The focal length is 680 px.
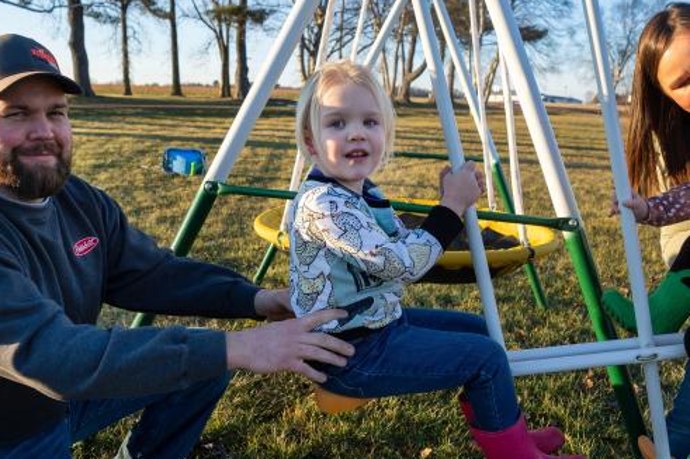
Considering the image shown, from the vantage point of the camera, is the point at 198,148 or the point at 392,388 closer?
the point at 392,388

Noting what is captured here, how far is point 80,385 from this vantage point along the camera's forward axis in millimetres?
1740

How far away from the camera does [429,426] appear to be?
3387 mm

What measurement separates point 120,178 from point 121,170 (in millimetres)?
722

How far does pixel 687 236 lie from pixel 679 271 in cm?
15

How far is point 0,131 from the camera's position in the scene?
2.15 meters

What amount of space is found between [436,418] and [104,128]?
1457 cm

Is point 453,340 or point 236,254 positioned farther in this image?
point 236,254

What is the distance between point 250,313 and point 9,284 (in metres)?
0.88

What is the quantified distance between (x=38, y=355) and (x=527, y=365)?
4.62 feet

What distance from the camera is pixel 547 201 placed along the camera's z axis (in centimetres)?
952

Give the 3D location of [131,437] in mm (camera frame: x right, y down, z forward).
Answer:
(-844, 824, 2669)

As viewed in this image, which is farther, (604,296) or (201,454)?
(201,454)

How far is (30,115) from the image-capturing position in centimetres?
220

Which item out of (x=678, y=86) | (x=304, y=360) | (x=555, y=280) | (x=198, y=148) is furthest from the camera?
(x=198, y=148)

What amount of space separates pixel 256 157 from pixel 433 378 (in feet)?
35.2

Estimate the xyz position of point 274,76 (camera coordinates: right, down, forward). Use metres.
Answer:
(-0.24, -0.53, 2.39)

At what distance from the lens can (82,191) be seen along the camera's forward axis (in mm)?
2570

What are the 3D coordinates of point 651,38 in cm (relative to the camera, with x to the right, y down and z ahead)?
(103, -64, 231)

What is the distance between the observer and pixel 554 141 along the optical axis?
215 cm

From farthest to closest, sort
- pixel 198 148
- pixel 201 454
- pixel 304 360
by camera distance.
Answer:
1. pixel 198 148
2. pixel 201 454
3. pixel 304 360

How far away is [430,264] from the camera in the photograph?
1.95 meters

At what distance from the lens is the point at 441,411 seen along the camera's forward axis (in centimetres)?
351
